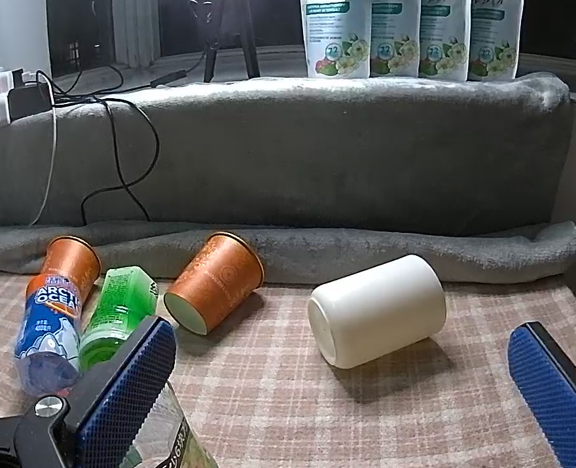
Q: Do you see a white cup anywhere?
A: yes
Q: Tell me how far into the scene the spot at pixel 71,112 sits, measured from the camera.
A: around 0.429 m
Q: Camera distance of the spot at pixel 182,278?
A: around 0.354 m
